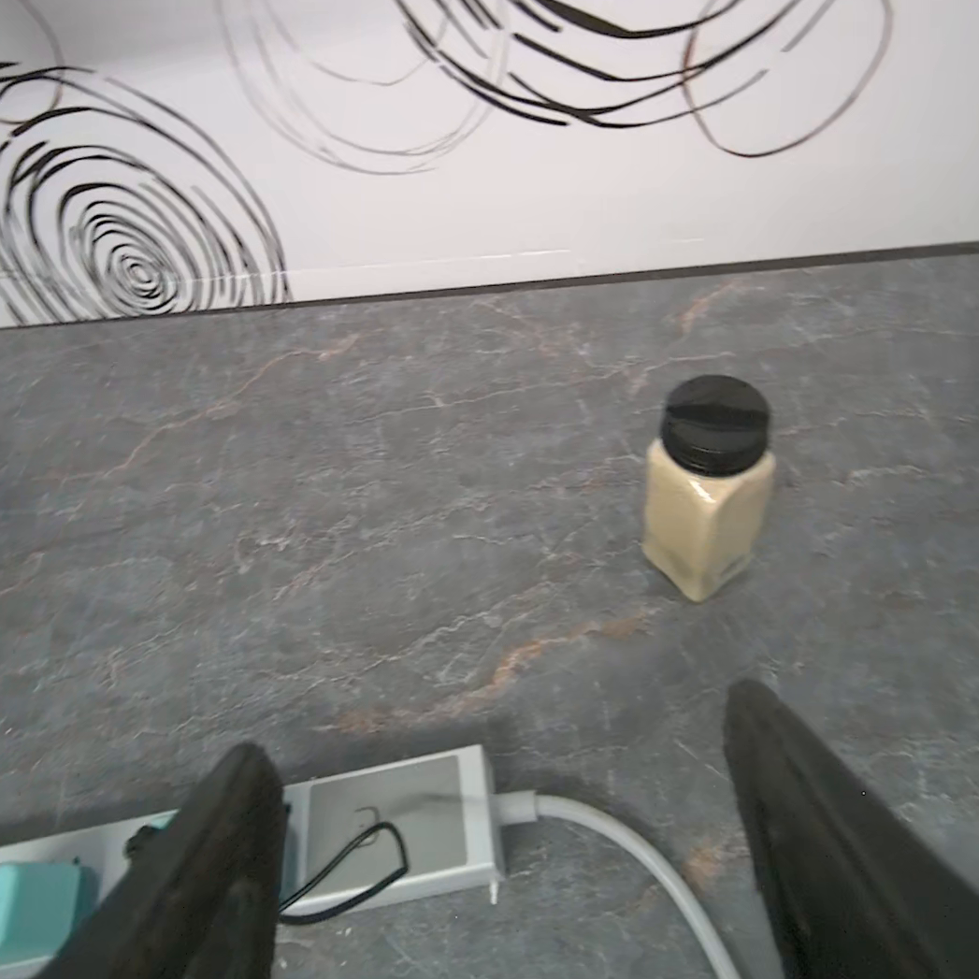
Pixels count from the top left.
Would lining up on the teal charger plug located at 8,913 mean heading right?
no

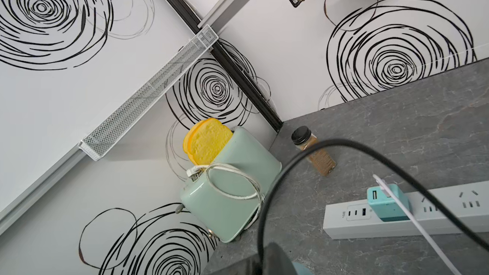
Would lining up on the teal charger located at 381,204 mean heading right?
yes

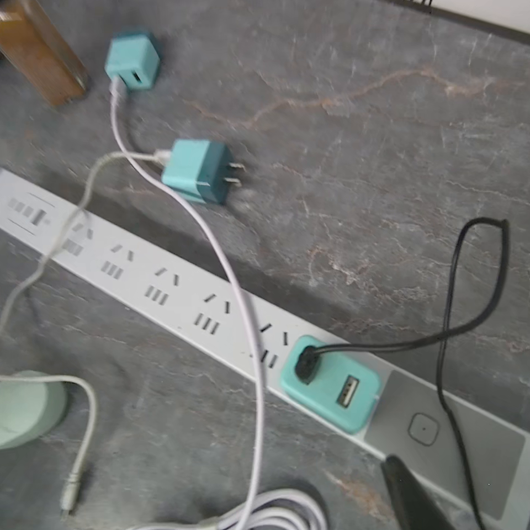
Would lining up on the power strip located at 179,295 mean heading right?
no

